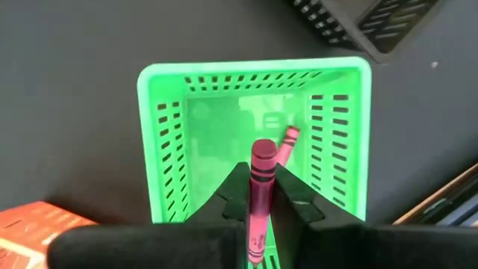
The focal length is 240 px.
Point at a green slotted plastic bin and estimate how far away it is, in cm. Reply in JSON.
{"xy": [216, 105], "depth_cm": 17.1}
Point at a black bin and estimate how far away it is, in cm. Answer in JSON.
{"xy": [370, 26], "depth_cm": 15.6}
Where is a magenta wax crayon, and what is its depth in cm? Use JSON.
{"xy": [264, 149], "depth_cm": 8.3}
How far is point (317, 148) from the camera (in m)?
0.17
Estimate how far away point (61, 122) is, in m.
0.17
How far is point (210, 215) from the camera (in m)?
0.07
